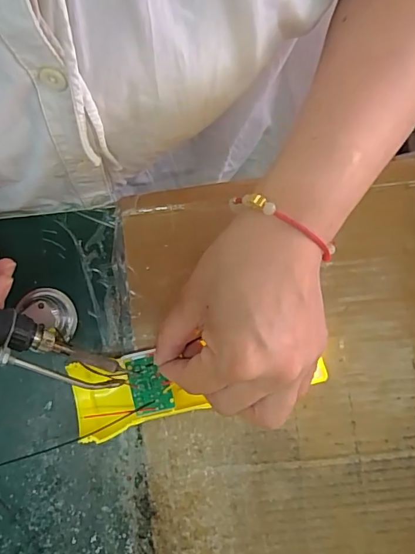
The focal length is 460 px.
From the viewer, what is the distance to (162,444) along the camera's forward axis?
0.30 m

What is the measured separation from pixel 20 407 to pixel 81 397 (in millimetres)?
43

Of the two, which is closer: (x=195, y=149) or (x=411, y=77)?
(x=411, y=77)

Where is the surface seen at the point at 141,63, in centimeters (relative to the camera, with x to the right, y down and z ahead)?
(-3.3, -9.8, 21.3)

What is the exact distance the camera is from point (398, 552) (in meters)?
0.31

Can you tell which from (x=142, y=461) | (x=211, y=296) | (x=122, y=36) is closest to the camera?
(x=122, y=36)

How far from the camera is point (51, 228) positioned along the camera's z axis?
31.7cm

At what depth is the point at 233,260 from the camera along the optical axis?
0.737 ft

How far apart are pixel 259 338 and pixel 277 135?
261 mm

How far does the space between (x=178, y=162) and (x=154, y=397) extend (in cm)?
18.5

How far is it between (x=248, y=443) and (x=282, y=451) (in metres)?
0.02

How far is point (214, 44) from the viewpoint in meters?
0.23

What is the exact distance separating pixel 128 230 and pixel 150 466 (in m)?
0.16

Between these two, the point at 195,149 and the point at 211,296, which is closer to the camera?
the point at 211,296

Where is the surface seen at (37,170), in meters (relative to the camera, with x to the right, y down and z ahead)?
(-0.103, -0.064, 0.262)

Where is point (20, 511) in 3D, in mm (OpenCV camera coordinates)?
(-124, 153, 284)

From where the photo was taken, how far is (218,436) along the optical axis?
0.31 meters

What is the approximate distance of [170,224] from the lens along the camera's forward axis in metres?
0.33

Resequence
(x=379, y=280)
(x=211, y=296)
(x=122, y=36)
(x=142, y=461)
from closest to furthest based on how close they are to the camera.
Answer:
(x=122, y=36) → (x=211, y=296) → (x=142, y=461) → (x=379, y=280)

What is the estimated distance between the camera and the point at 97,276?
0.32 m

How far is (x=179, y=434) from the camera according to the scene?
0.30 m

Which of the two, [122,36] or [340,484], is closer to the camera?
[122,36]

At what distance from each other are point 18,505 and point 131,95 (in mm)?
260
